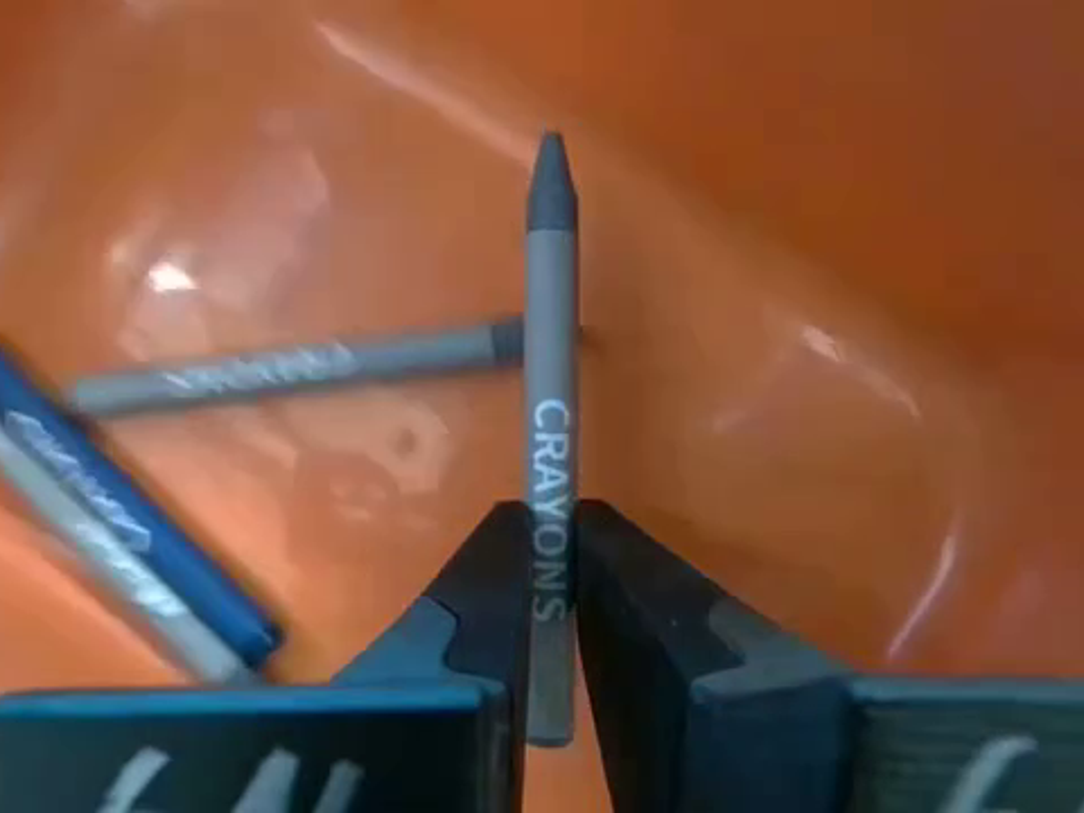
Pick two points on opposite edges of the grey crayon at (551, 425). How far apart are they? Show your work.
Actual span ~ 8.2 cm
Edge pixels: (551, 132), (551, 746)
Span in pixels = 746 - 132 = 614 px
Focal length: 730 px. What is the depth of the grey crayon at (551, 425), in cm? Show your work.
Depth = focal length * actual span / span in pixels = 730 * 8.2 / 614 = 9.7 cm
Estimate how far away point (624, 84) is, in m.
0.12
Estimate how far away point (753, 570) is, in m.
0.13
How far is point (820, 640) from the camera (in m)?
0.12
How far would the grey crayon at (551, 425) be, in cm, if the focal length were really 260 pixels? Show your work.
Depth = focal length * actual span / span in pixels = 260 * 8.2 / 614 = 3.5 cm
